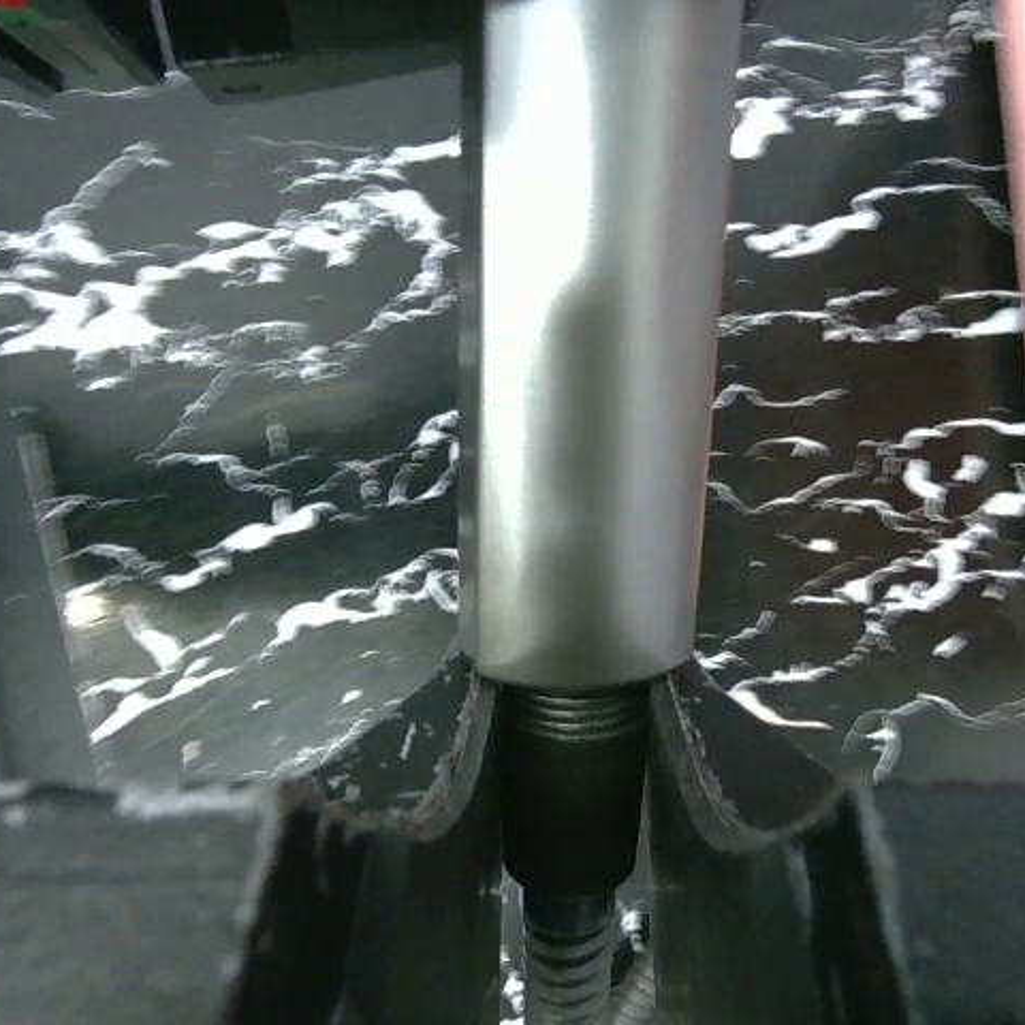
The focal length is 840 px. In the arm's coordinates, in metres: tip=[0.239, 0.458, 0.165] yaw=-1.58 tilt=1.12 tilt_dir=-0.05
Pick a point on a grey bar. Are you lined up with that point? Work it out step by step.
Grey bar: at (596, 127)
Spot straight below the gripper: (583, 630)
Gap right in the image ≈ -0.002 m
Gap up in the image ≈ 0.046 m
Image right, in the arm's axes = (cos(yaw), sin(yaw)) = (cos(-1.58), sin(-1.58)) = (-0.009, -1.000)
Image up, in the arm's axes = (-sin(yaw), cos(yaw)) = (1.000, -0.009)
Move = gap right × image right + gap up × image up = -0.002 × (-0.009, -1.000) + 0.046 × (1.000, -0.009) = (0.046, 0.002) m
Target = tip + move = (0.239, 0.458) + (0.046, 0.002) = (0.285, 0.460) m
Distance to move = √(0.046² + 0.002²) = 0.046 m
Lined up (within 0.02 m)? 0.046 ≥ 0.02, so no
